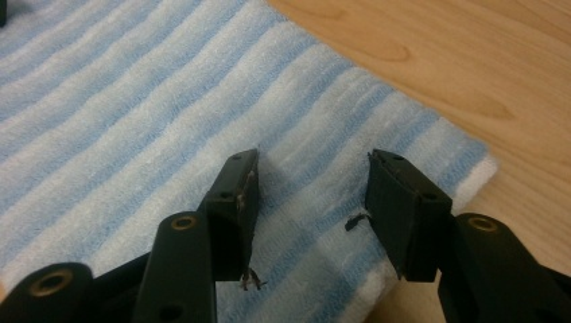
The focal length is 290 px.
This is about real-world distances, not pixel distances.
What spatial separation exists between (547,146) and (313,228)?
105mm

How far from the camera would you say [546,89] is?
12.9 cm

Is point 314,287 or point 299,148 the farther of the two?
point 299,148

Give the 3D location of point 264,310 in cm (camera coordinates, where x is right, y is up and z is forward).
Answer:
(-0.6, -4.5, 8.8)

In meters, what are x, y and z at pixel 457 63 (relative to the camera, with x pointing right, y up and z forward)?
(0.082, 0.046, 0.138)

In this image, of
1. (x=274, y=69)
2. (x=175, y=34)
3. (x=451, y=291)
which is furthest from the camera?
(x=175, y=34)

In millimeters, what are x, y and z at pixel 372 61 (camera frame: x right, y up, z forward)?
(43, 49, 143)

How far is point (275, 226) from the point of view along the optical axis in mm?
97

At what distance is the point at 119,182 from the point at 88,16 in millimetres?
120

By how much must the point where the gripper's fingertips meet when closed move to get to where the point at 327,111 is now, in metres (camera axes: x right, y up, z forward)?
(0.009, 0.027, 0.006)

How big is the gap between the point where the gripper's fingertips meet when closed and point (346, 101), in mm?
36

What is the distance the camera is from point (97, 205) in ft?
0.355

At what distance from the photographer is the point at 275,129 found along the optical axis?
11.8cm

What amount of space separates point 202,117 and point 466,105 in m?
0.116

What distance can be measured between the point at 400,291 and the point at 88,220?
0.108 m

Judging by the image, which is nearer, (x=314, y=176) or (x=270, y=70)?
(x=314, y=176)

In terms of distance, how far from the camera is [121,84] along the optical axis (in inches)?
5.72

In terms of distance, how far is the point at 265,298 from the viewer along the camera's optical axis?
3.50 inches

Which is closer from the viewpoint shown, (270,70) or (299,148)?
(299,148)

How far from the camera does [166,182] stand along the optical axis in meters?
0.111

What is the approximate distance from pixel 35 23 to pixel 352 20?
184 millimetres

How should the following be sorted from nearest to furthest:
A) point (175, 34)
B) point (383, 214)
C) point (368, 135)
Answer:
point (383, 214) → point (368, 135) → point (175, 34)

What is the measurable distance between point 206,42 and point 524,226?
16.0cm

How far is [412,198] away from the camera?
0.071 metres

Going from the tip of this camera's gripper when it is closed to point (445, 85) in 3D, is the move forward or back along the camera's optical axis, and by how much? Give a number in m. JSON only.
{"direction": "forward", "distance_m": 0.022}

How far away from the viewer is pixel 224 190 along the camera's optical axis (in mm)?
77

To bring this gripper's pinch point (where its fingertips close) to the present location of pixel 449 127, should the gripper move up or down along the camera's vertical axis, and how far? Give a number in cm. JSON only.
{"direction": "up", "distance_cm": 1.9}
